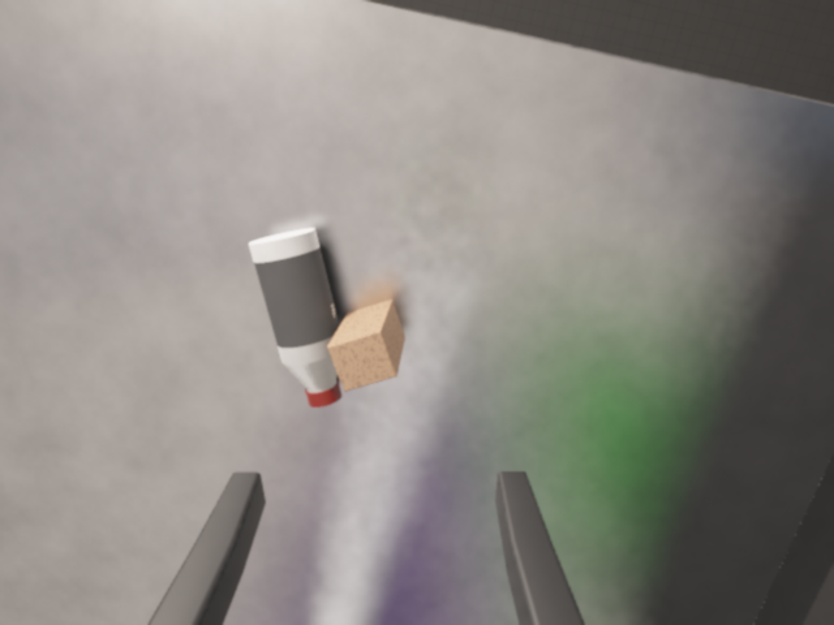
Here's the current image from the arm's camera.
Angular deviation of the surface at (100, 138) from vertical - 90 degrees
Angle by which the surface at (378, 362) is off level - 0 degrees
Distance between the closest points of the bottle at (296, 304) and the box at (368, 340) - 0.5 cm
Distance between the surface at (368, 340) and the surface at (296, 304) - 7.5 cm
